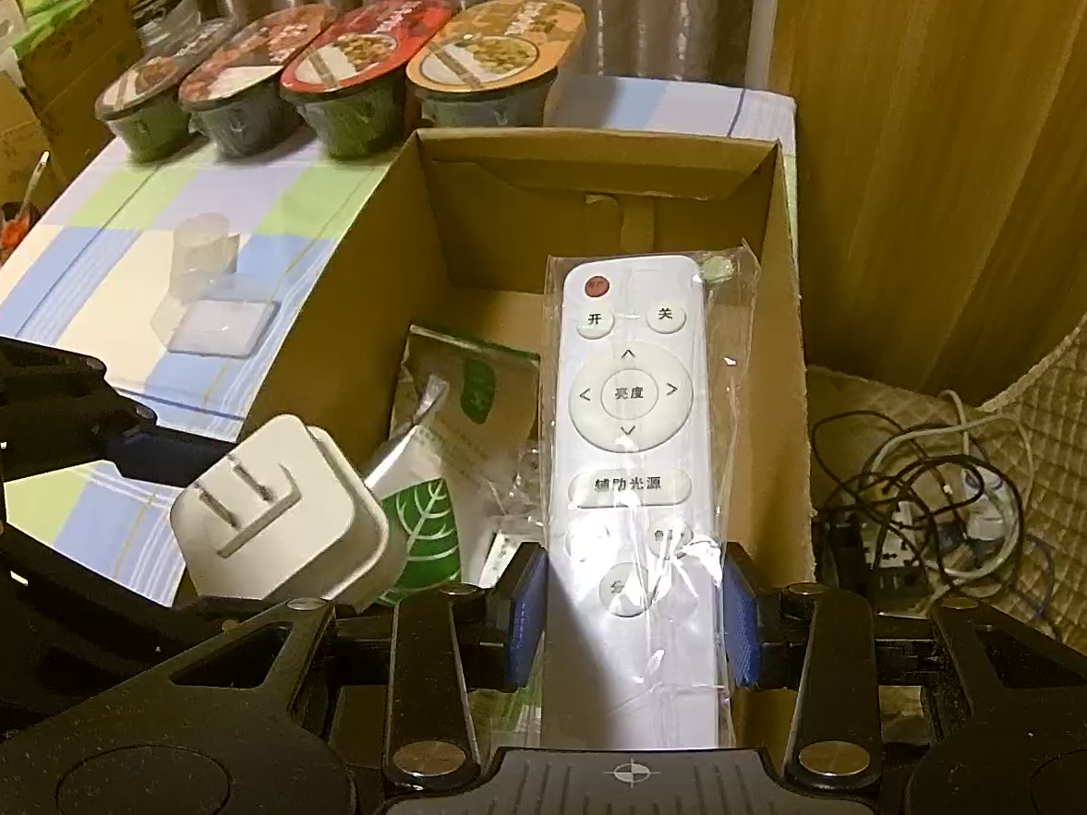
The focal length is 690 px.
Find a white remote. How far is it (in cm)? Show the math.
Position in the image: (634, 553)
Opposite edges: (548, 502), (713, 502)
Size in the image = 713 - 548 = 165 px
Actual size ~ 3.6 cm
Distance = focal length * actual size / size in the image = 690 * 3.6 / 165 = 15.1 cm
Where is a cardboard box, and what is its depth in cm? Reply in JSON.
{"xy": [450, 245], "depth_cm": 42.8}
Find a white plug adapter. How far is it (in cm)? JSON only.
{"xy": [281, 520], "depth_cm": 17.0}
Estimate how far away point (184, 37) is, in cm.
60.6
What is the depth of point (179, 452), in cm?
17.9
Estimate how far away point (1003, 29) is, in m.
0.515
